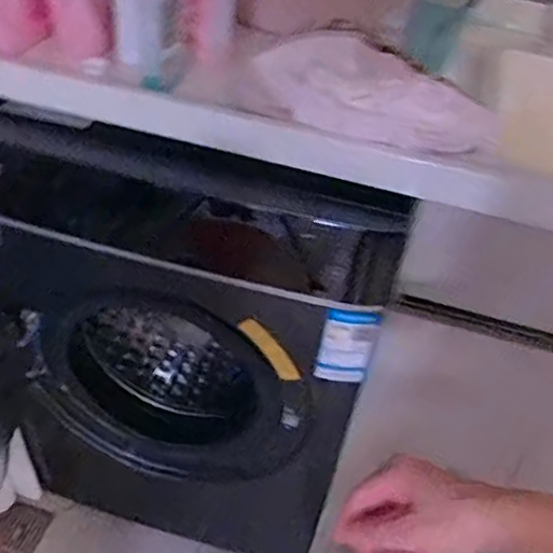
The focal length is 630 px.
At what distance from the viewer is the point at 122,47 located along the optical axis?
2.573 feet

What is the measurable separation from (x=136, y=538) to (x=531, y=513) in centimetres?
100.1

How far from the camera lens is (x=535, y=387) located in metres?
0.97

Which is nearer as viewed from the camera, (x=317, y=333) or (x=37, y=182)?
(x=317, y=333)

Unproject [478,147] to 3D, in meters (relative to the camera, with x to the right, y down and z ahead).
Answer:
(0.240, -0.155, 0.749)

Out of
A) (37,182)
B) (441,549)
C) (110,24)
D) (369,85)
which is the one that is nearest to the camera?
(441,549)

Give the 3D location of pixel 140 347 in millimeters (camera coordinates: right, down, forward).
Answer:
(-286, 147, 1346)

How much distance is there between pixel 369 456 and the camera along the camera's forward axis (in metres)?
1.13

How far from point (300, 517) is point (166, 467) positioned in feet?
0.83

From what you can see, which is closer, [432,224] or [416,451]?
[432,224]

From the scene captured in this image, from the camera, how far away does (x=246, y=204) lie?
2.463 feet

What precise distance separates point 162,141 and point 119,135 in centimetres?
5.7

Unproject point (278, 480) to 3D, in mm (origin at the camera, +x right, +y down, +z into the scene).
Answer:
(3, 352, 1139)

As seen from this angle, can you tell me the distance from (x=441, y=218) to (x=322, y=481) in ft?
1.94

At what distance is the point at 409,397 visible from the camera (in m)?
1.06

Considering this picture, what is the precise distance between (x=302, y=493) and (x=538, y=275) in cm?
59.4

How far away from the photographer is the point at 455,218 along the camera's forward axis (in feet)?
2.44

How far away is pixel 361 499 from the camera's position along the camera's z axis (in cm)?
48.6

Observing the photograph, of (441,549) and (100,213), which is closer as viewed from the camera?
(441,549)

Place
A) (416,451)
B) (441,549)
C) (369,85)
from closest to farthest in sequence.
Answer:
(441,549) → (369,85) → (416,451)

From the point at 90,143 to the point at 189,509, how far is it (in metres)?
0.77

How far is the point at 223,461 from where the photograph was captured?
3.704 feet

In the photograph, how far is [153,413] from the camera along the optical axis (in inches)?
44.27
